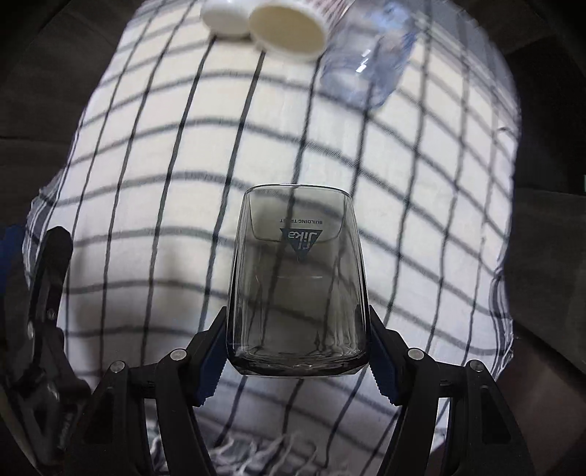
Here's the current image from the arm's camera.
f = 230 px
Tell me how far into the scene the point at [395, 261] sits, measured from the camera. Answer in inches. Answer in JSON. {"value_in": 7.9}
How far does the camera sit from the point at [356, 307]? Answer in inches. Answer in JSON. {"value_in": 3.6}
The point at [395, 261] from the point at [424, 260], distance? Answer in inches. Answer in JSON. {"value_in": 1.4}
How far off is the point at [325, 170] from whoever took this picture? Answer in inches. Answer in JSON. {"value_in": 7.3}
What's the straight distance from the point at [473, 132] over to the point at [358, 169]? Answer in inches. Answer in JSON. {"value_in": 6.4}
